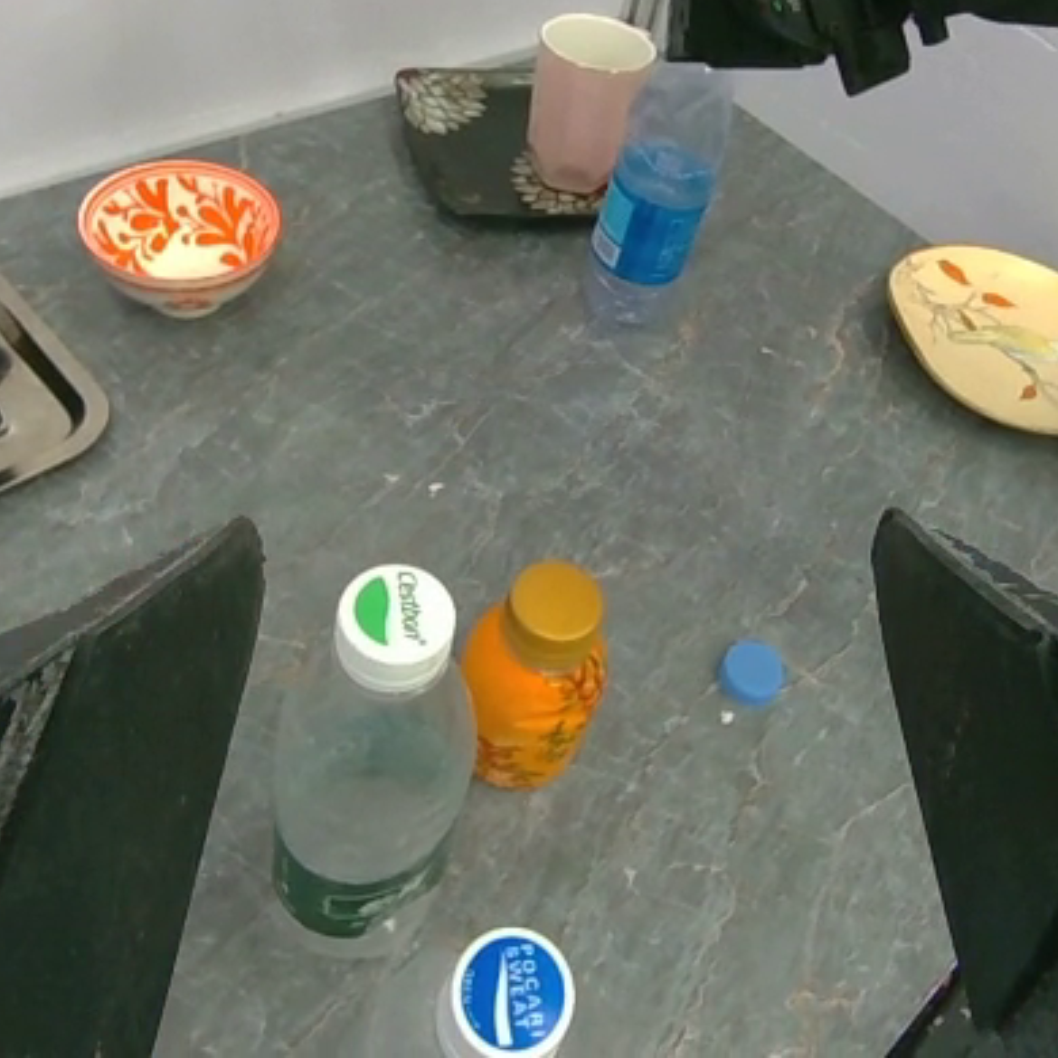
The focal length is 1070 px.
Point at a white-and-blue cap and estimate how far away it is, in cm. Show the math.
Pixel: (514, 991)
Edge pixels: (446, 992), (573, 992)
Apparent size = 573 − 446 = 127 px
Physical size ≈ 3.0 cm
Distance from the camera = focal length × physical size ÷ apparent size = 1070 × 3.0 ÷ 127 = 25.3 cm
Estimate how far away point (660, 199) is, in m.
0.626
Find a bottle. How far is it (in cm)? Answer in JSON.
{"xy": [649, 204], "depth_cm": 62.9}
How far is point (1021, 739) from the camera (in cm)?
10.1
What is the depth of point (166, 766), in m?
0.115
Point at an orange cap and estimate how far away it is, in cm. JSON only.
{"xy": [554, 606], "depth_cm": 42.7}
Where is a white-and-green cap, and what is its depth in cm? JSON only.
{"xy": [397, 619], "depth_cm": 28.4}
